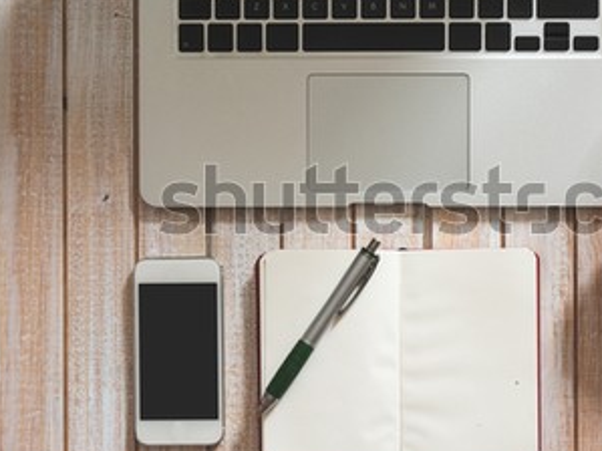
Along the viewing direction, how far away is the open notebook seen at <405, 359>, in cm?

94.0 cm

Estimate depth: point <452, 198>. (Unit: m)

0.947 m

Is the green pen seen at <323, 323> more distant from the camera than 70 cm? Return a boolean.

true

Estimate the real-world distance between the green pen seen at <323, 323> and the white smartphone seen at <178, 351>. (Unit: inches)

4.0 in

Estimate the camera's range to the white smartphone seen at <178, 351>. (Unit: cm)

95.0 cm

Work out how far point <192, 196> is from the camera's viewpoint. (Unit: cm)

95.1 cm

